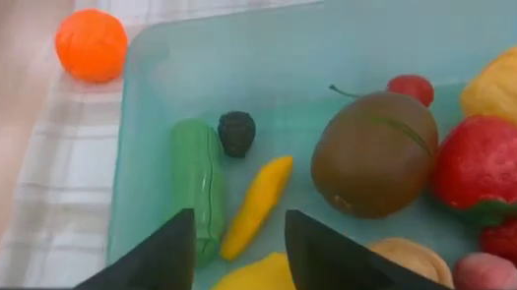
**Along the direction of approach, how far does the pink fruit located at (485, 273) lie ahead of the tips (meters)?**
0.016 m forward.

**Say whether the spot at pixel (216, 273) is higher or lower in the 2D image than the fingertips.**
The spot at pixel (216, 273) is lower in the 2D image.

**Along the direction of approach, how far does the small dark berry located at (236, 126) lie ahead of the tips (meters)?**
0.087 m forward.

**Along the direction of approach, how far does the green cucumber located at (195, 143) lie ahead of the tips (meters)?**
0.077 m forward.

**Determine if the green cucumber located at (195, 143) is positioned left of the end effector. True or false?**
True.

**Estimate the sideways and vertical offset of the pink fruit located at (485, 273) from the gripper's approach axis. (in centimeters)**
You'd move 10.7 cm to the right and 3.2 cm down.

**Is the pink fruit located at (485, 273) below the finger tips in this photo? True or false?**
True.

